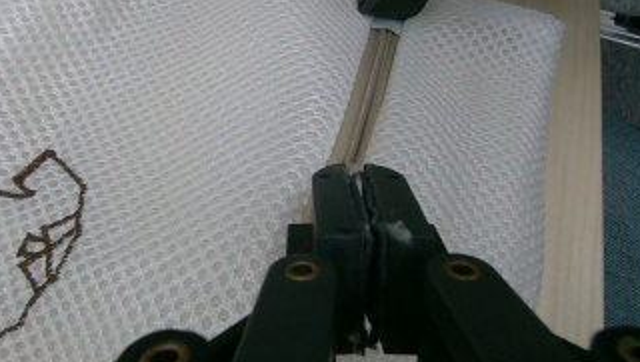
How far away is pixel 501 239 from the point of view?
14.6 centimetres

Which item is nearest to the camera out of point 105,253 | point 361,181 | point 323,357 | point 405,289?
point 323,357

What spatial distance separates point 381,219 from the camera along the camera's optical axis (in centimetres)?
8.5

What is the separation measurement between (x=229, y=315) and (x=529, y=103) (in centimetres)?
13.4

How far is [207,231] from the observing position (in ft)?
0.46

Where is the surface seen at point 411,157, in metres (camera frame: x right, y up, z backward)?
(0.032, 0.009, -0.154)

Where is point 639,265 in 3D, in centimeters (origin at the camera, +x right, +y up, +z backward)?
(16.2, -4.3, -22.0)

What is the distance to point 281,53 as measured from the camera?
0.17 meters

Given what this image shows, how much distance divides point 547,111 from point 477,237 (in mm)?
64

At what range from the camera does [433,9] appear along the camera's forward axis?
0.601 ft

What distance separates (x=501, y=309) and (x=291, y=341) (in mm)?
30

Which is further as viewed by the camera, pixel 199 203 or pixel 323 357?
pixel 199 203

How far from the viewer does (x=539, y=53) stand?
0.17 m

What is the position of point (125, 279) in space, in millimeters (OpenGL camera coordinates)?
(-60, -30, -133)

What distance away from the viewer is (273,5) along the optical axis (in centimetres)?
17.9

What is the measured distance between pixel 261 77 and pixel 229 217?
5.6cm

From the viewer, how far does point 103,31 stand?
16.5 centimetres

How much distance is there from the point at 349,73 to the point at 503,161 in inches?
2.60

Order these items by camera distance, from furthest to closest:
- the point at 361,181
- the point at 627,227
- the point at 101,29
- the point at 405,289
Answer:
the point at 627,227
the point at 101,29
the point at 361,181
the point at 405,289

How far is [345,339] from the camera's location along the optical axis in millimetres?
81

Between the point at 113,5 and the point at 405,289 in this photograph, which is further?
the point at 113,5

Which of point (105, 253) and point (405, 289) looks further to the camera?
point (105, 253)

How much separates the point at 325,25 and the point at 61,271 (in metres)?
0.13
